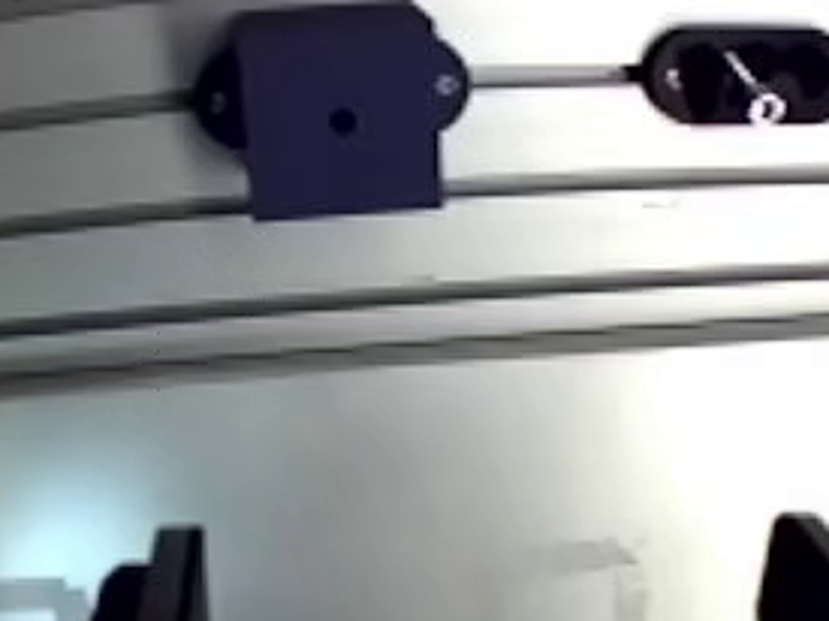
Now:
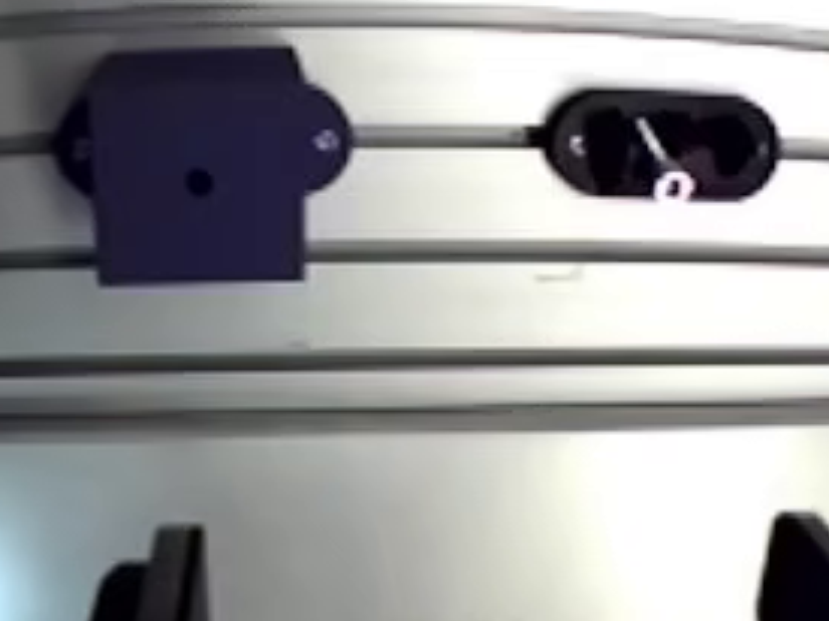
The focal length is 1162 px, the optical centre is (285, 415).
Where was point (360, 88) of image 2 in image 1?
[473, 34]
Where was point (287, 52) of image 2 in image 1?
[407, 3]
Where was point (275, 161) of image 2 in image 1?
[409, 101]
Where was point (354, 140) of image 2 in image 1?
[471, 82]
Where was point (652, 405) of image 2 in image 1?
[753, 321]
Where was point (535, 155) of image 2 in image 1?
[635, 89]
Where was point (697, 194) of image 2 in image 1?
[786, 117]
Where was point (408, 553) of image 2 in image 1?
[536, 473]
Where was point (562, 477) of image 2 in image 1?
[675, 393]
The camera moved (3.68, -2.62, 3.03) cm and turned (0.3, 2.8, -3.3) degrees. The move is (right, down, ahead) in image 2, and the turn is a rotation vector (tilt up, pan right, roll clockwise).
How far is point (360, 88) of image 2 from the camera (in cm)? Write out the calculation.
In image 1: (473, 34)
Lens distortion: too large to triangulate
Estimated depth ≈ 45.0 cm
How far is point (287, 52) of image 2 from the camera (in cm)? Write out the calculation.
In image 1: (407, 3)
Lens distortion: too large to triangulate
Estimated depth ≈ 43.3 cm
